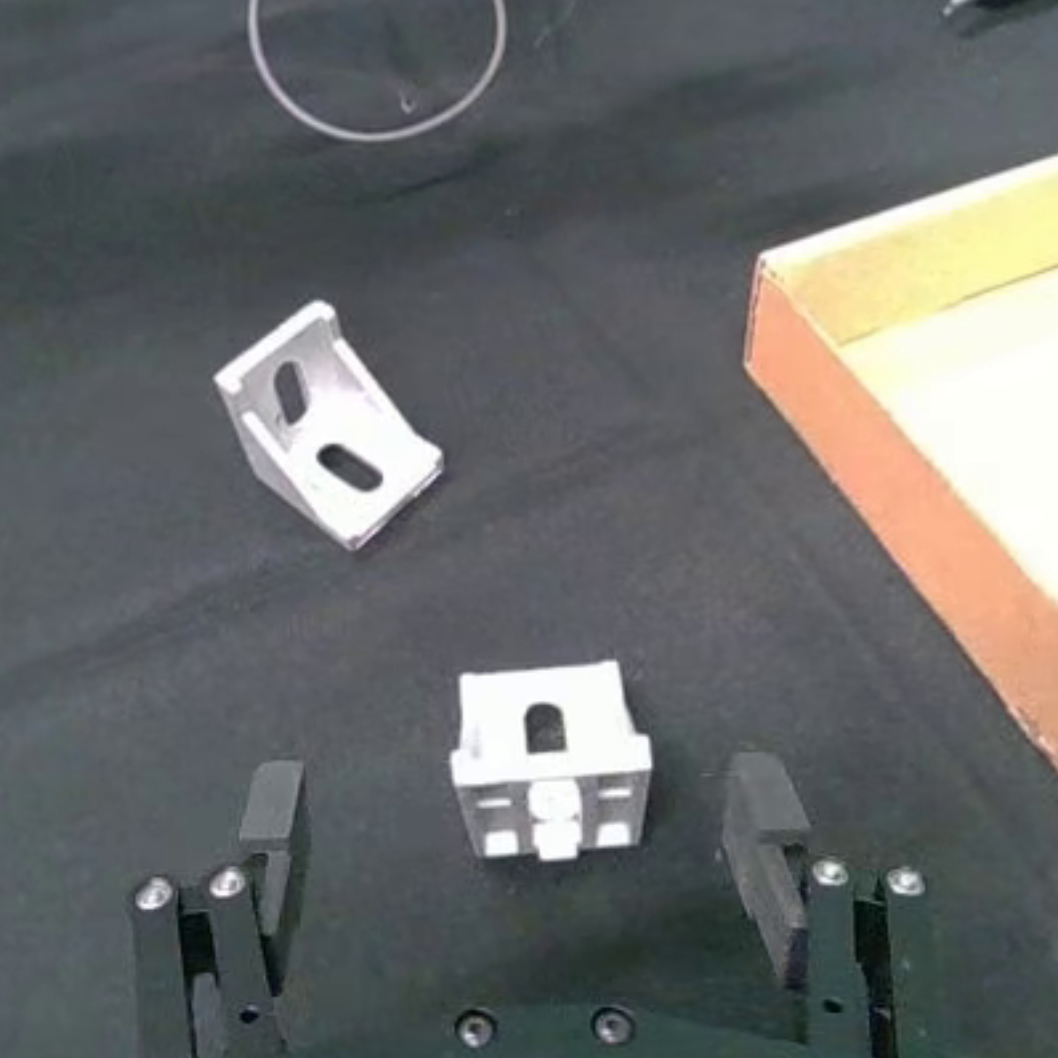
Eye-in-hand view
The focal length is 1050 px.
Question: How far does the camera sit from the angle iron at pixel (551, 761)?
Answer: Approximately 18.3 centimeters.

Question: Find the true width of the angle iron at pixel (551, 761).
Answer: About 3.5 centimeters, judging by the image.

